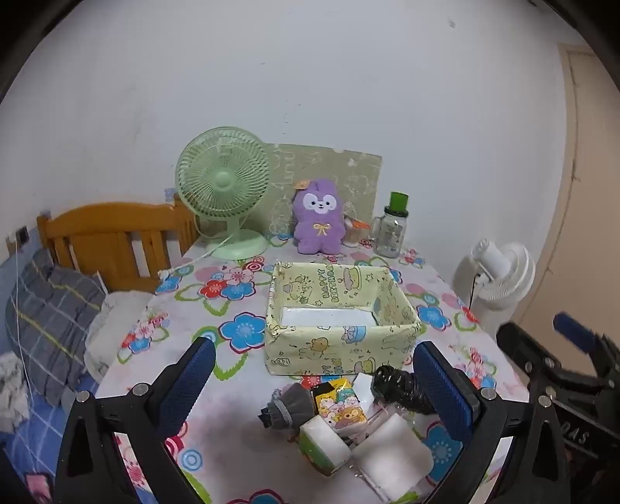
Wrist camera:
- Which way should someone move the wooden bed headboard seen at (123, 219) so it appears centred left-to-right in the photo, with the camera unchanged?
A: right
B: left
- A
- From the camera's view, compared with the wooden bed headboard seen at (123, 219), is the yellow cartoon-print fabric box seen at (304, 349) right or left?
A: right
B: left
- A
- On the screen, to get to the wooden bed headboard seen at (123, 219), which vertical direction does the yellow cartoon-print fabric box seen at (304, 349) need to take?
A: up
B: down
- A
- From the camera's point of view, does the yellow cartoon-print fabric box seen at (304, 349) need to move closer or farther to get to the wooden bed headboard seen at (123, 219)?
A: farther
B: closer
- A
- Based on the image, is the purple plush more than 6 centimetres across?
A: Yes
B: No
- A
- to bring the yellow cartoon-print fabric box seen at (304, 349) to the purple plush, closer to camera or farther from camera?
A: farther
B: closer
- A
- On the screen, which way vertically is the purple plush from the yellow cartoon-print fabric box seen at (304, 349)? Up or down?
A: up
B: down
- A
